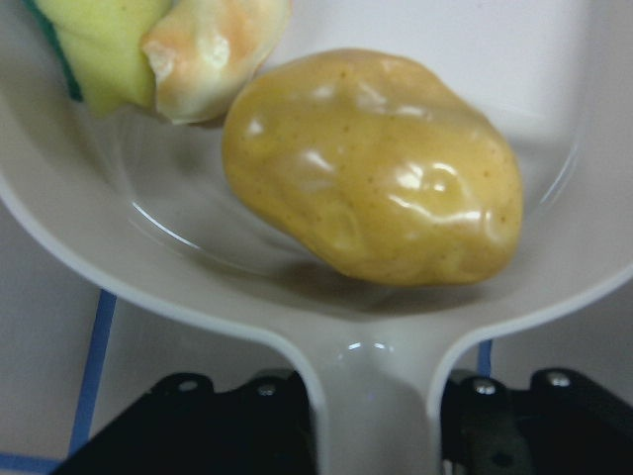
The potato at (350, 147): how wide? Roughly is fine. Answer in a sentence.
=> A gripper closing on the potato at (350, 147) needs an opening of about 0.07 metres.
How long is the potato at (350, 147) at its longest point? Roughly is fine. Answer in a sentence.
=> The overall length of the potato at (350, 147) works out to 0.10 metres.
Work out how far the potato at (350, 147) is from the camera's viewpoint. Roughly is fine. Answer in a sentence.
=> The distance between the lens and the potato at (350, 147) is 0.14 metres.
